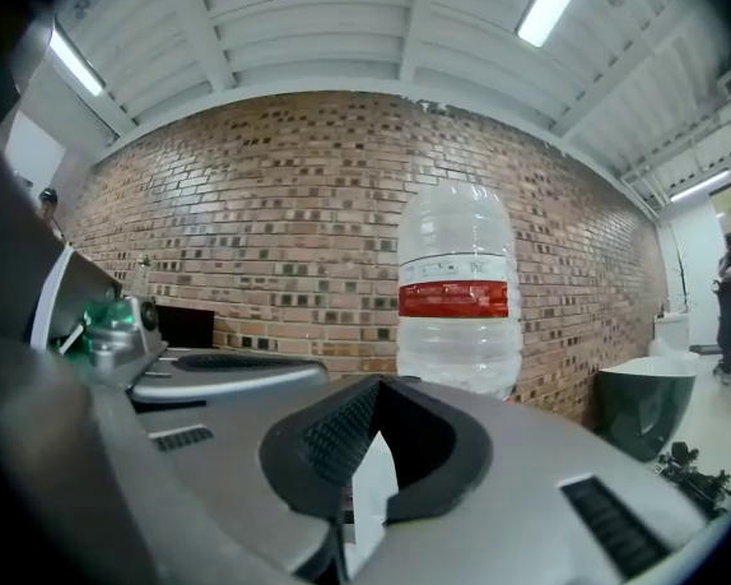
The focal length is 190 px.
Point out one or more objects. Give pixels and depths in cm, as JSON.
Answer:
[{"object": "bottle", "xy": [459, 302], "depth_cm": 25.9}]

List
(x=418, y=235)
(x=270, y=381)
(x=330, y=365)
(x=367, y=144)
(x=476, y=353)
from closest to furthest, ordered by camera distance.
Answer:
(x=270, y=381) < (x=476, y=353) < (x=418, y=235) < (x=330, y=365) < (x=367, y=144)

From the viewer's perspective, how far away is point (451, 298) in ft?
0.87

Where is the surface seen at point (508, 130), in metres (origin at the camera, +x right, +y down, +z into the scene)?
(1.047, -1.188, 0.908)

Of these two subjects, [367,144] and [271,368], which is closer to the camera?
[271,368]

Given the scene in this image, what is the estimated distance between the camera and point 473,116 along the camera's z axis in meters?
0.90

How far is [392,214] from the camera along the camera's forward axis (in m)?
0.79

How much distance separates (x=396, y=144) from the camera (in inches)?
32.84

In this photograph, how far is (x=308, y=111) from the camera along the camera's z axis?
0.85 m

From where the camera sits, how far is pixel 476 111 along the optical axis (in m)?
0.90

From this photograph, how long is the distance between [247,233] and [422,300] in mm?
810

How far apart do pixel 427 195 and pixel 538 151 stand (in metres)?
1.61

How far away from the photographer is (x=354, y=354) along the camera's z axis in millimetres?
726

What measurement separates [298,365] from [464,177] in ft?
3.65

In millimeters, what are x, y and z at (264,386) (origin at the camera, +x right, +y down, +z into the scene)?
(-47, 44, 81)

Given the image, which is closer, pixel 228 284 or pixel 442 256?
pixel 442 256

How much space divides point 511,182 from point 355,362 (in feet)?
4.21

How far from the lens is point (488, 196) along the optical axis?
27.0 centimetres
